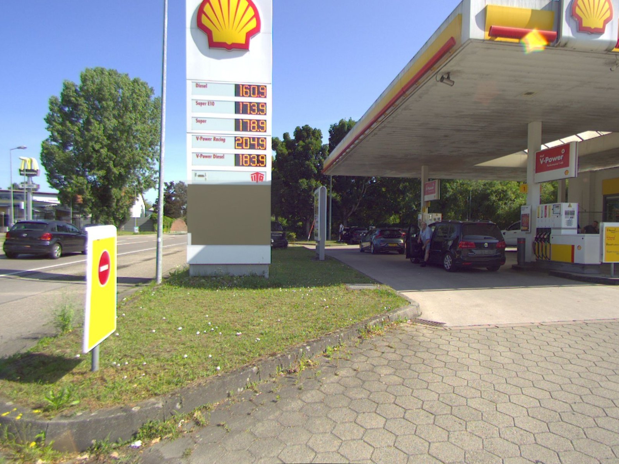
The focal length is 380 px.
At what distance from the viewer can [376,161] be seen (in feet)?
72.2

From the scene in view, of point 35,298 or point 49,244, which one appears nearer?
point 35,298

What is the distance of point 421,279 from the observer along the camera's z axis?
913 centimetres

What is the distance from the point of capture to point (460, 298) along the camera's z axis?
6912 millimetres

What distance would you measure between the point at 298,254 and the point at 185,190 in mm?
6096

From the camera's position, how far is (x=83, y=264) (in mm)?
3038

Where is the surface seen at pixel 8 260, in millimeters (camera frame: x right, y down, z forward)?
(-9226, 828, 12010)

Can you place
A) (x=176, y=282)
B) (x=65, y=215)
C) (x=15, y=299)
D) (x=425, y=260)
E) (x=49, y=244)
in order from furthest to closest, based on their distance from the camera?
1. (x=65, y=215)
2. (x=49, y=244)
3. (x=425, y=260)
4. (x=176, y=282)
5. (x=15, y=299)

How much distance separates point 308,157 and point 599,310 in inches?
1316

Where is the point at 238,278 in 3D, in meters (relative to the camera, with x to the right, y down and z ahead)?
(-1.57, 0.99, 8.55)

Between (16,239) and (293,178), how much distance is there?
2742cm

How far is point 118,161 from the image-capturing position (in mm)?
66654

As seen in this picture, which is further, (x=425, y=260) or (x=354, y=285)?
(x=425, y=260)

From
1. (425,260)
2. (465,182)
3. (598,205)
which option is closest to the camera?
(425,260)

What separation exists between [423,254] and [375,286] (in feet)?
21.9

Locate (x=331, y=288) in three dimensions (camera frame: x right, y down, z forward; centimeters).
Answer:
(43, 103, 725)

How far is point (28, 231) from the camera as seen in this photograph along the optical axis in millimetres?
13230

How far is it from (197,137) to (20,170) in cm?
4612

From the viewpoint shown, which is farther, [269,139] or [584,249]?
[584,249]

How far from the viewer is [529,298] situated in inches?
275

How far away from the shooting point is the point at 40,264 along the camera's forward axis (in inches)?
443

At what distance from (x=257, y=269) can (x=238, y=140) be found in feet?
9.96

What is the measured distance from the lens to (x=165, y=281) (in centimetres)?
779
